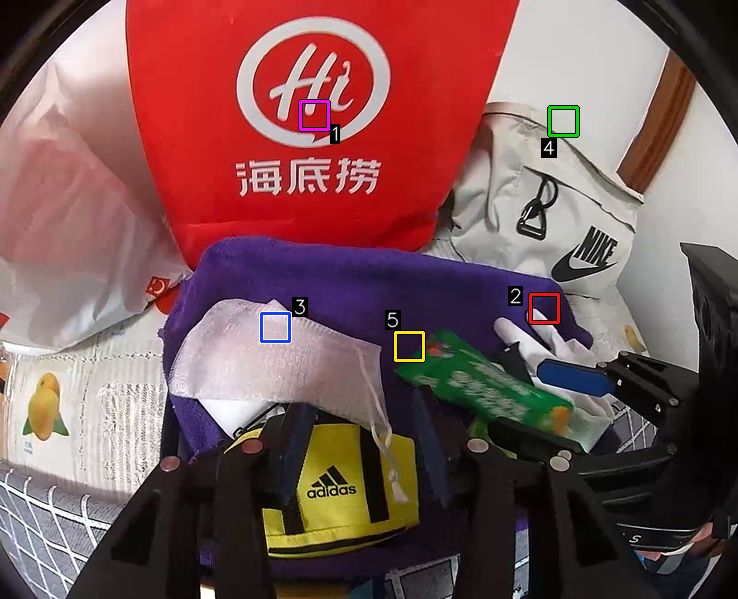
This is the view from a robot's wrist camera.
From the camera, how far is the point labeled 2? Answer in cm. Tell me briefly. I'd say 24.1 centimetres.
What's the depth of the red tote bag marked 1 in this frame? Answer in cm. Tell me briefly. Around 13.2 centimetres.
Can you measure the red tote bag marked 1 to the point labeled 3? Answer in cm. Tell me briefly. Estimated: 13.1 centimetres.
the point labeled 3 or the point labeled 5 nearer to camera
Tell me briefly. The point labeled 3 is closer.
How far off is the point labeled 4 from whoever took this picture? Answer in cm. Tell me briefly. The depth is 17.3 centimetres.
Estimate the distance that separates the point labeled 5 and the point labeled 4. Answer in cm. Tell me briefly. Roughly 27.2 centimetres.
